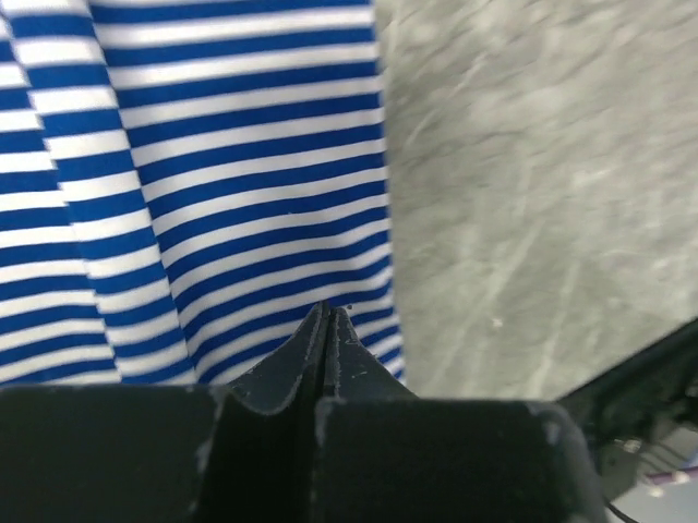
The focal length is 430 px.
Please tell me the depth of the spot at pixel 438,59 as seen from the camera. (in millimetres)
Roughly 153 millimetres from the viewpoint.

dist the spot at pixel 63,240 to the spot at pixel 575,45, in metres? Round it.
Somewhere around 0.20 metres.

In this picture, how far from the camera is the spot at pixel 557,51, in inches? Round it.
7 inches.

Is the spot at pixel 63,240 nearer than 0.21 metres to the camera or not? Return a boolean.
True

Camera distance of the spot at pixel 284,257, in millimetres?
It's about 149 millimetres away.

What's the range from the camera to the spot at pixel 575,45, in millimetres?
Roughly 176 millimetres from the viewpoint.

